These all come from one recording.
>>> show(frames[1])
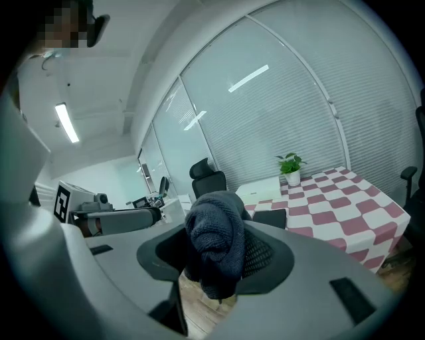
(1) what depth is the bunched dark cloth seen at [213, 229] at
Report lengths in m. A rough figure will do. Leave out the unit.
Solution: 0.07
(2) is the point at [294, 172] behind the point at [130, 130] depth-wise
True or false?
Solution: false
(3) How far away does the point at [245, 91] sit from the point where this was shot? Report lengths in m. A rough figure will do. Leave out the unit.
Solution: 0.68
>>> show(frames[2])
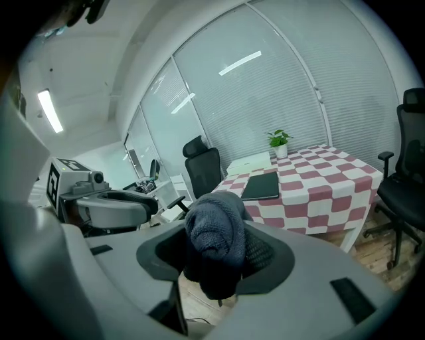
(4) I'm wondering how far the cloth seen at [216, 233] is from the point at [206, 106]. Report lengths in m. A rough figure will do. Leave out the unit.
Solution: 1.12
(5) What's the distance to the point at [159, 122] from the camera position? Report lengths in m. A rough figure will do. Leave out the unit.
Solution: 1.36
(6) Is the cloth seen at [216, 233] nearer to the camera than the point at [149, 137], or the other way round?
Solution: cloth seen at [216, 233]
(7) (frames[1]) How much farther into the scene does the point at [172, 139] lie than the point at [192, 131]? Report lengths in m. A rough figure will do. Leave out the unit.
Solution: 0.29
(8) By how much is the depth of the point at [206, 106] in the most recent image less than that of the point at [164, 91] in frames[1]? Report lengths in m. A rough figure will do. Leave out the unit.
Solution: 0.30
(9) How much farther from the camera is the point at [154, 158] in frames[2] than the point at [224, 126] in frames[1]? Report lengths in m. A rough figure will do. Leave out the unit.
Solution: 0.92
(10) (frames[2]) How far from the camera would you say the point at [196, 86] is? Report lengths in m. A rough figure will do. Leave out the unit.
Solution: 0.89
